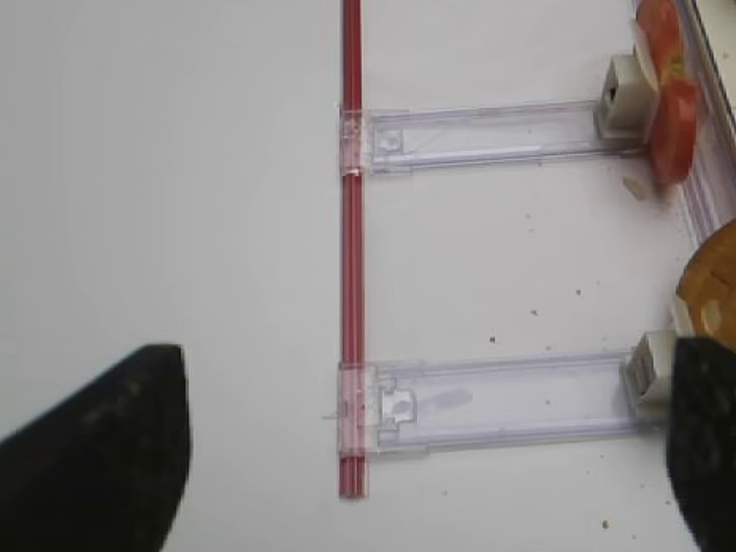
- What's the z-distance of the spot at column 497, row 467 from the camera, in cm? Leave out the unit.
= 32.2
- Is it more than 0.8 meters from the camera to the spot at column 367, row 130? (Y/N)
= N
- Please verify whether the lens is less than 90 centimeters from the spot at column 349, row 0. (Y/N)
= Y
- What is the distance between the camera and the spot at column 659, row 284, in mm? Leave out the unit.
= 350
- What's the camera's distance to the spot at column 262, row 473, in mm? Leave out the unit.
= 329
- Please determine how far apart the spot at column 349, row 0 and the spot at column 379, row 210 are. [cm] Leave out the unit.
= 14.5
